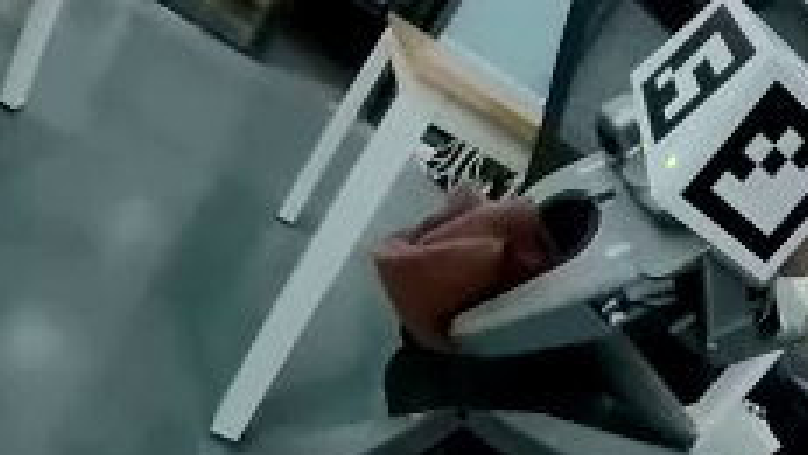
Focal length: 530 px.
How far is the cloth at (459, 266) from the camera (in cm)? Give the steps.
Real span ≈ 8.0 cm
Edges: (395, 308), (536, 216)
Span in pixels = √((536 - 395)² + (308 - 216)²) = 168 px
Depth = focal length · real span / span in pixels = 530 · 8.0 / 168 = 25.2 cm
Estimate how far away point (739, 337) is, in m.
0.237
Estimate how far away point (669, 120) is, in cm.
19.7
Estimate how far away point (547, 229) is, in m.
0.271
